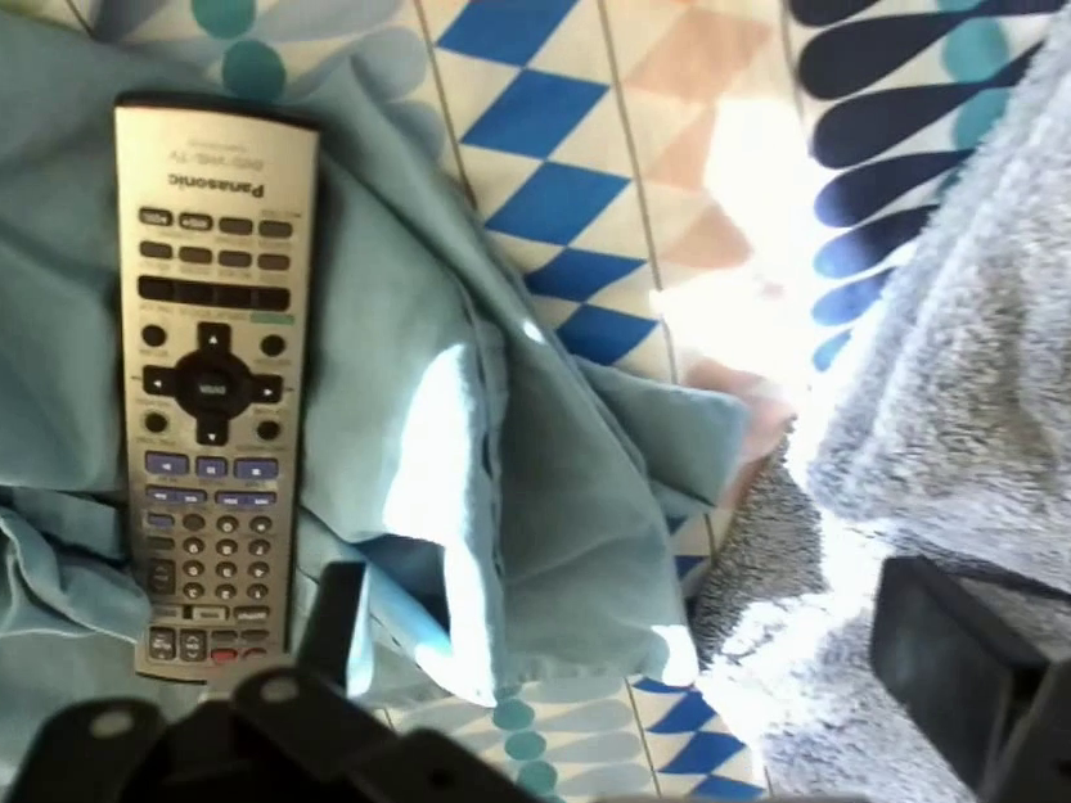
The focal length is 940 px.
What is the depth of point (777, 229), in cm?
27.7
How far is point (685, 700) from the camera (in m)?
0.384
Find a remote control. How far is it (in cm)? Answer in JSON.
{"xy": [217, 165], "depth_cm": 23.4}
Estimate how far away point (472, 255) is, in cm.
26.1
